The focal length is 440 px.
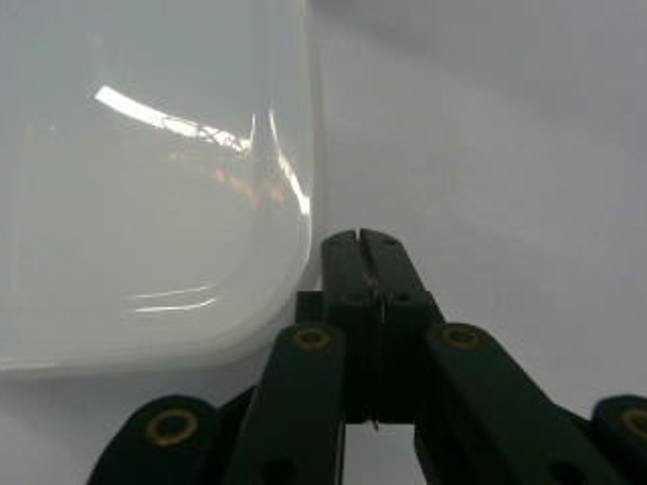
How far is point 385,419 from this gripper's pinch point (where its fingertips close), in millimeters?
43

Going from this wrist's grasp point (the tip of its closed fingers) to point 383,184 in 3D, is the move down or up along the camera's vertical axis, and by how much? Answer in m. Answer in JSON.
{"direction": "up", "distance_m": 0.028}

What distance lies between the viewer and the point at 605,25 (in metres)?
0.179

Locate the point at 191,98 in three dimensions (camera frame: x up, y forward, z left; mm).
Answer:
(58, 175, 53)

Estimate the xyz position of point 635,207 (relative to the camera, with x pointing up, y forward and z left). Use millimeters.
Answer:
(13, 162, -116)

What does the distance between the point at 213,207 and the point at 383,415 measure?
113mm

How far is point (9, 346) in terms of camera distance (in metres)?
0.158

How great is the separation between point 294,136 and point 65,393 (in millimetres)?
125

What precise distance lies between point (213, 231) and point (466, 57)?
12.3cm

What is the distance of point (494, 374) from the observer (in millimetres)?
63

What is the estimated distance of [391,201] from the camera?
0.545ft

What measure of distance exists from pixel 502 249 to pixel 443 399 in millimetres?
110

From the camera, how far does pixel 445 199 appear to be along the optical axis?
0.165 m

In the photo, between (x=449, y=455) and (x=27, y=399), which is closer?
(x=449, y=455)

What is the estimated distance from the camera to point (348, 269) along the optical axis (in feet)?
0.306

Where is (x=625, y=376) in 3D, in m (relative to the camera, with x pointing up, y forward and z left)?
(-0.046, 0.150, -0.104)

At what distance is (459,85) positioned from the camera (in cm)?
17.5

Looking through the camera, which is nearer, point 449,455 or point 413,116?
point 449,455

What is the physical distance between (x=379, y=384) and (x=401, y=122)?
12.1 cm

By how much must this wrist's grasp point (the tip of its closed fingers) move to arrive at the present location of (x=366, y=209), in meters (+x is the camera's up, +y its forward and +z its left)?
(0.019, 0.053, -0.008)

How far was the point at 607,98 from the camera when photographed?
0.564 ft

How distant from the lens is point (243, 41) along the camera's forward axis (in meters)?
0.179

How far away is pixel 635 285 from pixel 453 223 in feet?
0.221

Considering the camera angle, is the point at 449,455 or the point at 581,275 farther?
the point at 581,275

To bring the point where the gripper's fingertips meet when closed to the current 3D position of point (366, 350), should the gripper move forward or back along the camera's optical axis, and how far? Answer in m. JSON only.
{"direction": "back", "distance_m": 0.034}
